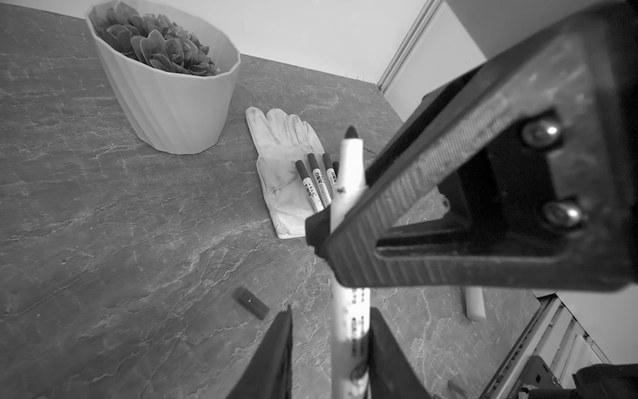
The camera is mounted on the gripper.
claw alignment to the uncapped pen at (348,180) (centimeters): right: 1, then up: 6
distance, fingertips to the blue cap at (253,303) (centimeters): 17
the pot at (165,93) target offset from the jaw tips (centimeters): left: 15, then up: 7, then forward: 18
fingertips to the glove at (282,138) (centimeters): 34
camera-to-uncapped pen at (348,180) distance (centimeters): 7
